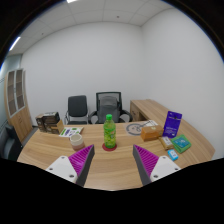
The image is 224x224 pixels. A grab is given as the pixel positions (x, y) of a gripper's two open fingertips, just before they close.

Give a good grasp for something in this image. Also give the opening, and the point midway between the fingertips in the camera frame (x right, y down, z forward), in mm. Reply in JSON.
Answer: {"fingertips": [[167, 157], [177, 154]], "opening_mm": 86, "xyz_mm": [352, 261, 361]}

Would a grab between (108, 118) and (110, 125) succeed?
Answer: Yes

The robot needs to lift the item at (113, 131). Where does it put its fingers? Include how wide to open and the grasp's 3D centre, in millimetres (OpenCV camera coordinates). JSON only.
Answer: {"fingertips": [[103, 121], [114, 120]], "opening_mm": 63, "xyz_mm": [-19, 48, 467]}

